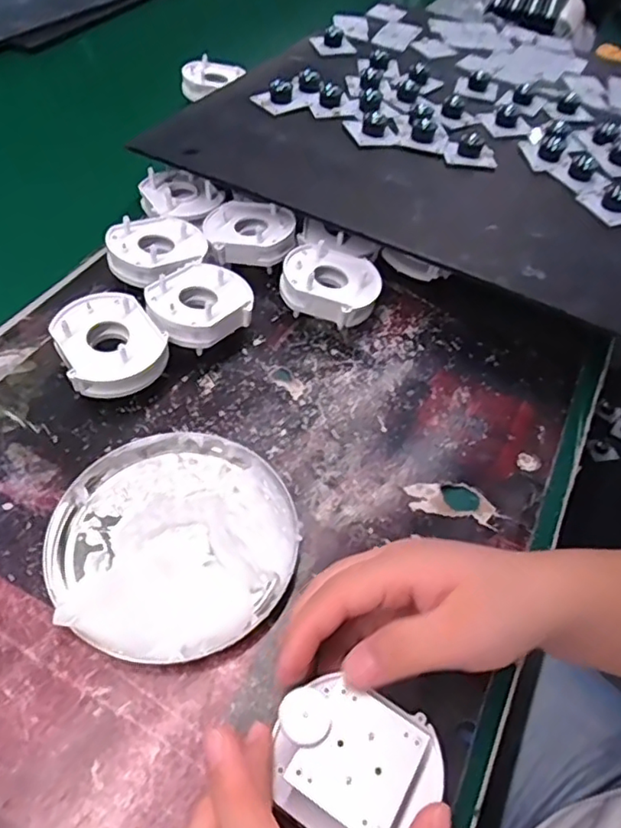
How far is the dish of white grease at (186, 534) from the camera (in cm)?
31.6
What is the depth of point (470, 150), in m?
0.50
